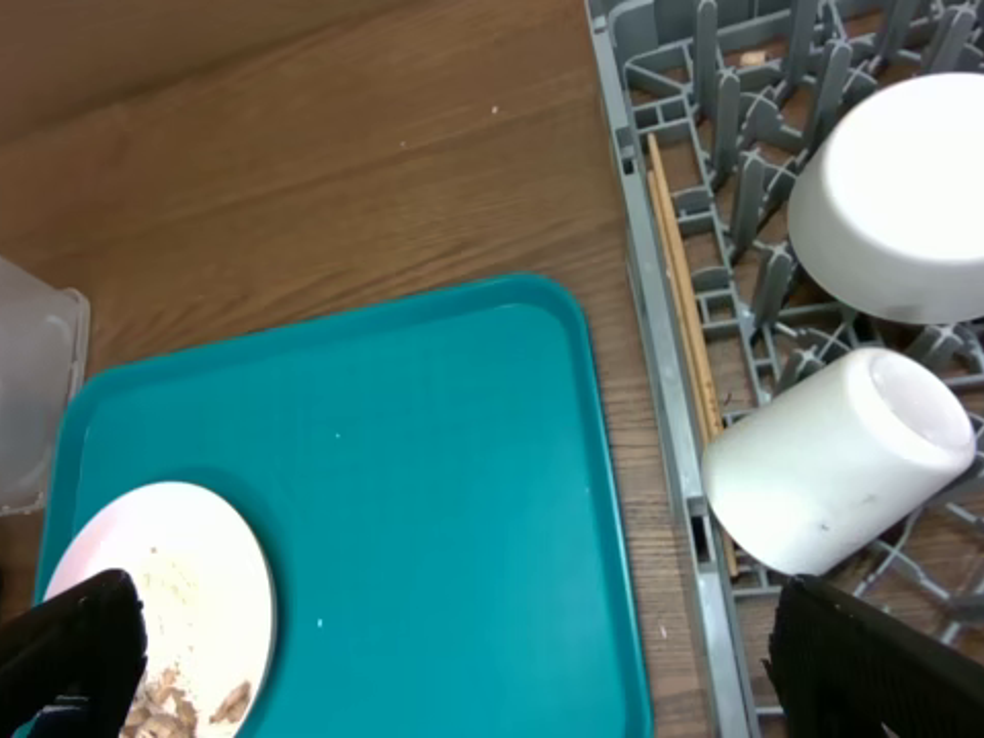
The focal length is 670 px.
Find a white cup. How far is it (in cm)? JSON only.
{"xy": [833, 462], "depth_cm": 25.1}
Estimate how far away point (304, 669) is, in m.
0.398
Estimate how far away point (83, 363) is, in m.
0.545
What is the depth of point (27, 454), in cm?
48.7
